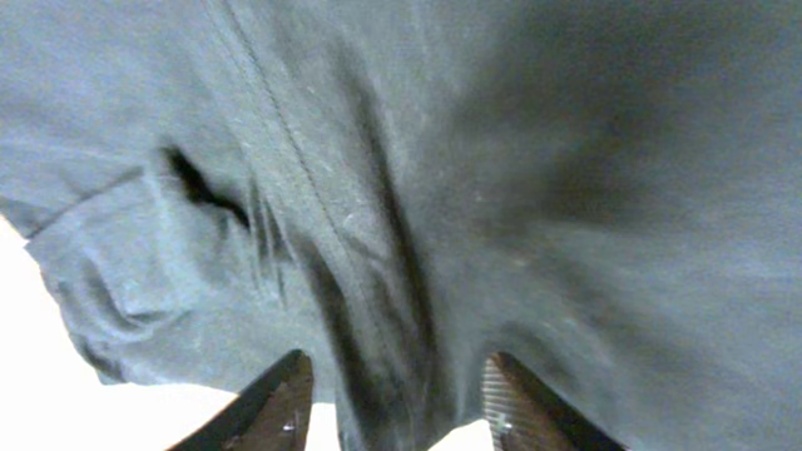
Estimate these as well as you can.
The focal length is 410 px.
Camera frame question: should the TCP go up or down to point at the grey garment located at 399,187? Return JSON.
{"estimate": "up"}
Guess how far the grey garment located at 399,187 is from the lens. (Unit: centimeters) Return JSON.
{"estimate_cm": 14.2}
